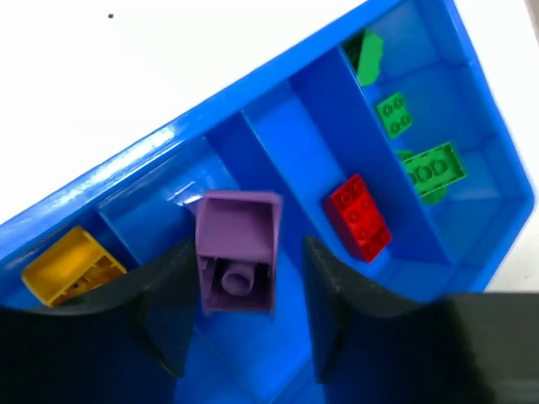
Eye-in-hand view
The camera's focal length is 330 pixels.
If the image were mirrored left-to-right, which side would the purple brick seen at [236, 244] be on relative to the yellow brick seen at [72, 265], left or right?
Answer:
Left
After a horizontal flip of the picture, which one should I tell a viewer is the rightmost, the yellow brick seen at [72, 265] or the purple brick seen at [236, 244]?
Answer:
The yellow brick
